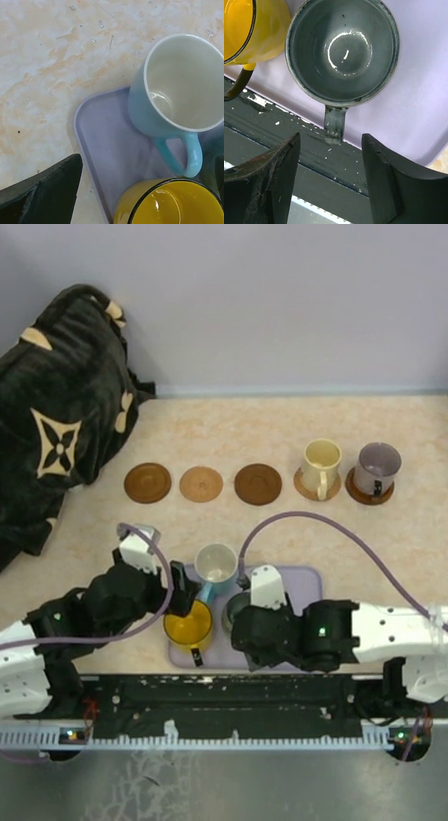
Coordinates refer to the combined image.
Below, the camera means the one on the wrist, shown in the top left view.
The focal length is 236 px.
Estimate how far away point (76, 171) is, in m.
0.140
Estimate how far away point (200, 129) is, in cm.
18.0
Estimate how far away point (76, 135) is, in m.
0.251
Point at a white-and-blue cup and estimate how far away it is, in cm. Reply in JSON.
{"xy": [183, 88], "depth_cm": 25.5}
